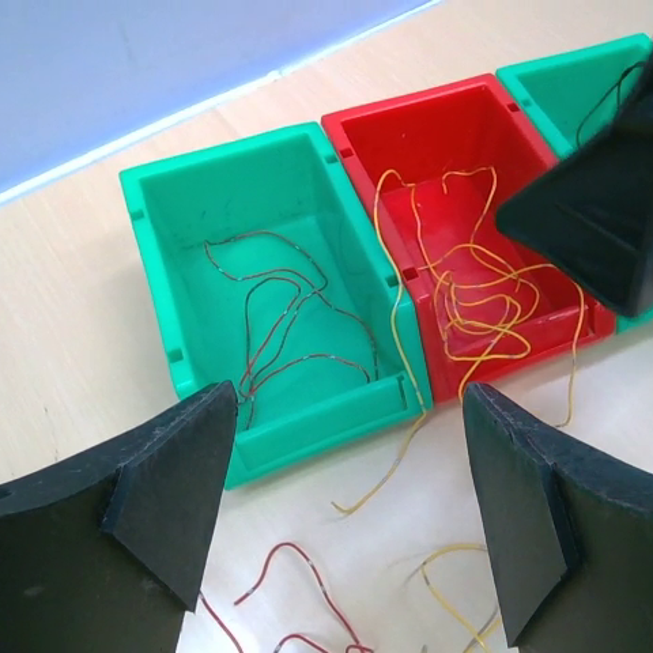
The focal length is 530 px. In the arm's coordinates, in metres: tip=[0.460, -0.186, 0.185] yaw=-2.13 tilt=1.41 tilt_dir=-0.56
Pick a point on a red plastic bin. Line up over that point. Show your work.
Red plastic bin: at (464, 125)
Spot straight below the gripper: (357, 513)
Error right in the picture ≈ 0.069 m
Error up in the picture ≈ 0.229 m
Picture right, in the arm's axes = (cos(yaw), sin(yaw)) = (cos(-2.13), sin(-2.13)) = (-0.531, -0.848)
Picture up, in the arm's axes = (-sin(yaw), cos(yaw)) = (0.848, -0.531)
Move = error right * picture right + error up * picture up = 0.069 * (-0.531, -0.848) + 0.229 * (0.848, -0.531) = (0.158, -0.180) m
New position = tip + move = (0.460, -0.186) + (0.158, -0.180) = (0.618, -0.366) m
Length of the move = sqrt(0.158^2 + (-0.180)^2) = 0.240 m
Lined up already (within 0.02 m)? 0.240 >= 0.02, so no
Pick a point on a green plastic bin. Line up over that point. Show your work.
Green plastic bin: at (276, 182)
Spot straight below the gripper: (357, 513)
Error right in the picture ≈ -0.053 m
Error up in the picture ≈ 0.198 m
Picture right, in the arm's axes = (cos(yaw), sin(yaw)) = (cos(-2.13), sin(-2.13)) = (-0.531, -0.848)
Picture up, in the arm's axes = (-sin(yaw), cos(yaw)) = (0.848, -0.531)
Move = error right * picture right + error up * picture up = -0.053 * (-0.531, -0.848) + 0.198 * (0.848, -0.531) = (0.196, -0.060) m
New position = tip + move = (0.460, -0.186) + (0.196, -0.060) = (0.656, -0.246) m
Length of the move = sqrt(0.196^2 + (-0.060)^2) = 0.205 m
Lined up already (within 0.02 m)? 0.205 >= 0.02, so no
